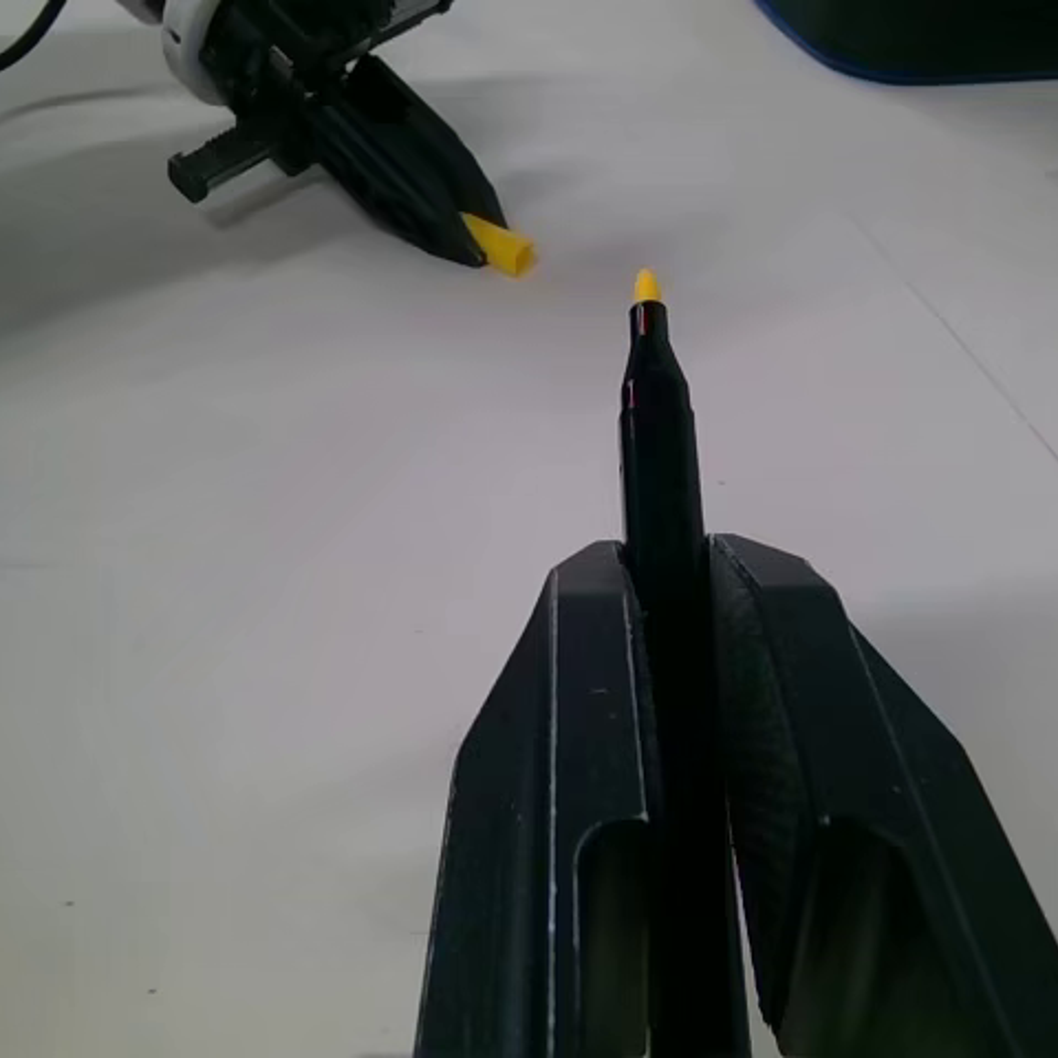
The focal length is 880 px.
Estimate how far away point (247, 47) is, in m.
0.28
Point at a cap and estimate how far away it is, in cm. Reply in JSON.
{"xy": [501, 245], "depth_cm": 29.4}
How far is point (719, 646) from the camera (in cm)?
8.4
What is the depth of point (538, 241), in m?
0.31
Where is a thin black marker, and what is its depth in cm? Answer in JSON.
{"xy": [660, 422], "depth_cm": 9.9}
